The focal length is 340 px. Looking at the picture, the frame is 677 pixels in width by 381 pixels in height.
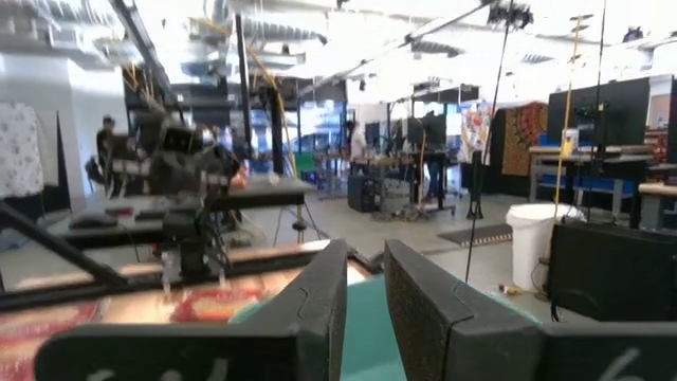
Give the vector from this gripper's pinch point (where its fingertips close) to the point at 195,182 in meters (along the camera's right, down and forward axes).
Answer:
(-0.241, -0.034, 0.448)

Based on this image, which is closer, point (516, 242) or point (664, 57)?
point (516, 242)

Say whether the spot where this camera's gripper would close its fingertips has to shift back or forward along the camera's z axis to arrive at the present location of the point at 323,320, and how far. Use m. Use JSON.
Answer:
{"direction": "back", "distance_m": 0.051}

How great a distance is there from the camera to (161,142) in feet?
1.764

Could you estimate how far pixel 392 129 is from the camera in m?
5.259

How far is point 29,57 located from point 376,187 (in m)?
4.842

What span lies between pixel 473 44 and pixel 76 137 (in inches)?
228.05

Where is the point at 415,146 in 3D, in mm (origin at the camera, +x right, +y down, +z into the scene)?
(1065, -607, 4593)

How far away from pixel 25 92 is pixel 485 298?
5942mm

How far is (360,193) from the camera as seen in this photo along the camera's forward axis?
5073 mm

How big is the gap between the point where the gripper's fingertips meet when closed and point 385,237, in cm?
380.0

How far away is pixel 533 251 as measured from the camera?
92.37 inches

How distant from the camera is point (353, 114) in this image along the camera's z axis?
5.400 metres

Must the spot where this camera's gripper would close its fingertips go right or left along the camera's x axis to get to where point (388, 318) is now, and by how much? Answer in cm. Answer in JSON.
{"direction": "right", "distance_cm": 5.6}

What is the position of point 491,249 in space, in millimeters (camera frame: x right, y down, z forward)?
(1559, 576, 3412)

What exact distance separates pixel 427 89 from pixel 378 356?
5.469 metres

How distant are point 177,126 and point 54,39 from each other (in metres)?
5.163

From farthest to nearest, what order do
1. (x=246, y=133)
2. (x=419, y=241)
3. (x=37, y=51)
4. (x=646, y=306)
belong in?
(x=37, y=51), (x=419, y=241), (x=646, y=306), (x=246, y=133)

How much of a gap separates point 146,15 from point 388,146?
3465 millimetres

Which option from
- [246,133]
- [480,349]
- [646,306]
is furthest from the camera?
[646,306]

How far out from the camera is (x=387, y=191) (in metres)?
5.059

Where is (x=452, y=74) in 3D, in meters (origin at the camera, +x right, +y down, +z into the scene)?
(1.824, -1.837, 5.336)

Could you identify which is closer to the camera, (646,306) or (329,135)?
(646,306)

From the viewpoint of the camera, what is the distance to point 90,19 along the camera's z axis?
389.9 centimetres

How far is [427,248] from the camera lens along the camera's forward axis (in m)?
3.456

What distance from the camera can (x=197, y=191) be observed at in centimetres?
57.0

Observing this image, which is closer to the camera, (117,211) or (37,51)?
(117,211)
